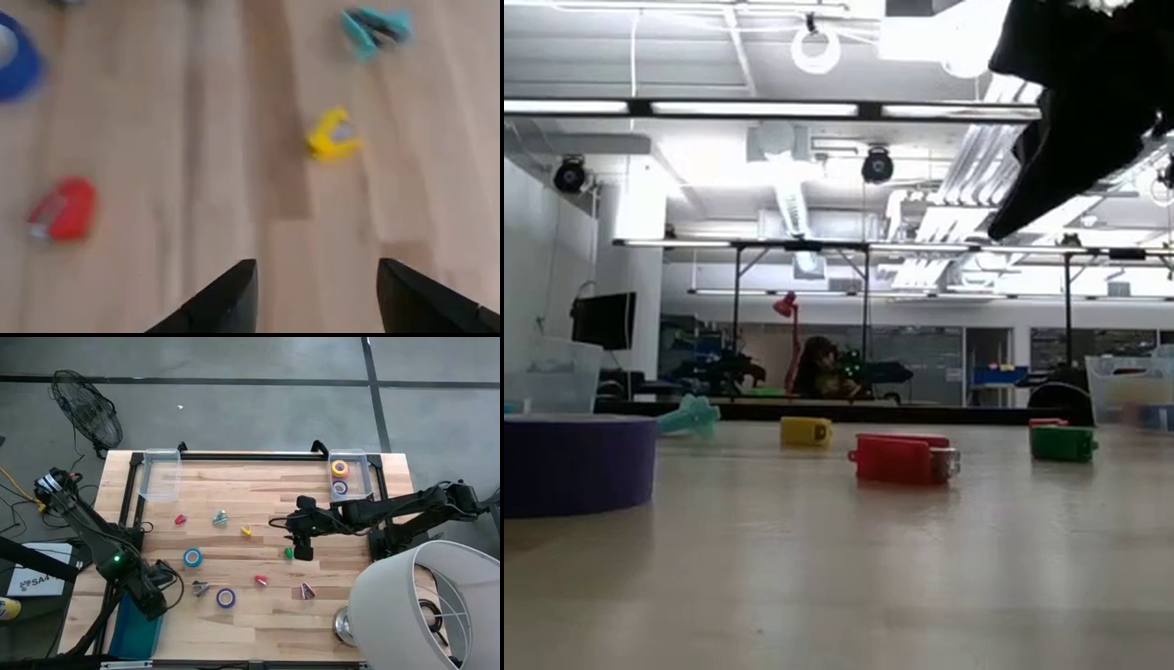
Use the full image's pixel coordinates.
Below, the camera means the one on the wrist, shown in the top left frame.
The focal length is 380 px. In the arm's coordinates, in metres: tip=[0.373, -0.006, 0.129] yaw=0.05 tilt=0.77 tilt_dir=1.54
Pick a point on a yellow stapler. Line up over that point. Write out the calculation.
Yellow stapler: pixel (331, 134)
Where the gripper would land: (287, 326)
Offset right in the image ≈ 0.031 m
Offset up in the image ≈ 0.131 m
Image right, in the arm's axes = (cos(yaw), sin(yaw)) = (cos(0.05), sin(0.05)) = (0.999, 0.050)
Image up, in the arm's axes = (-sin(yaw), cos(yaw)) = (-0.050, 0.999)
Move = offset right × image right + offset up × image up = 0.031 × (0.999, 0.050) + 0.131 × (-0.050, 0.999) = (0.024, 0.132) m
Target = tip + move = (0.373, -0.006) + (0.024, 0.132) = (0.397, 0.126) m
Length of the move = √(0.024² + 0.132²) = 0.134 m
Lined up to begin with (within 0.02 m)? 0.134 ≥ 0.02, so no
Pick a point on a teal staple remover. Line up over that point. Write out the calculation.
Teal staple remover: pixel (375, 26)
Where the gripper would land: (287, 326)
Offset right in the image ≈ 0.072 m
Offset up in the image ≈ 0.237 m
Image right, in the arm's axes = (cos(yaw), sin(yaw)) = (cos(0.05), sin(0.05)) = (0.999, 0.050)
Image up, in the arm's axes = (-sin(yaw), cos(yaw)) = (-0.050, 0.999)
Move = offset right × image right + offset up × image up = 0.072 × (0.999, 0.050) + 0.237 × (-0.050, 0.999) = (0.060, 0.240) m
Target = tip + move = (0.373, -0.006) + (0.060, 0.240) = (0.433, 0.234) m
Length of the move = √(0.060² + 0.240²) = 0.247 m
Lined up to begin with (within 0.02 m)? 0.247 ≥ 0.02, so no
